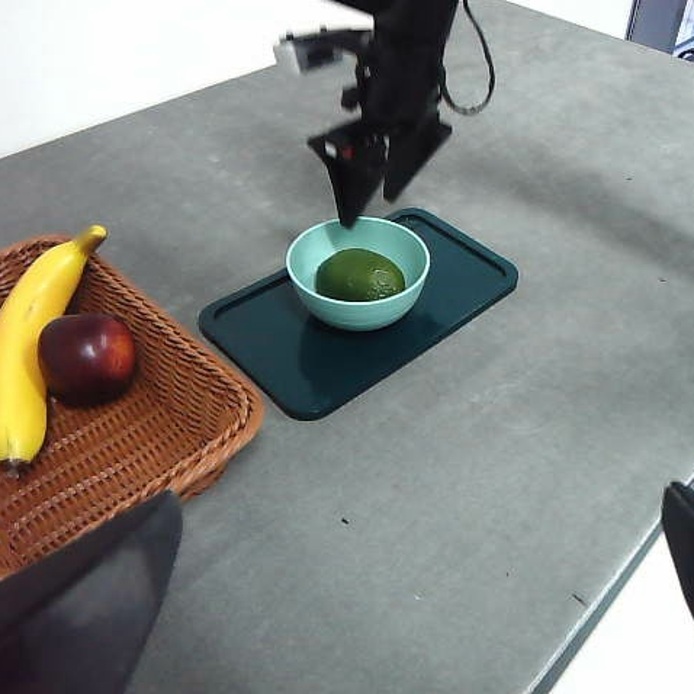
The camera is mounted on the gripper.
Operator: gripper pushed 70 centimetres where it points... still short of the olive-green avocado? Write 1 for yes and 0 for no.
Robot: 0
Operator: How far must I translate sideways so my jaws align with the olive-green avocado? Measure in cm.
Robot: left 6 centimetres
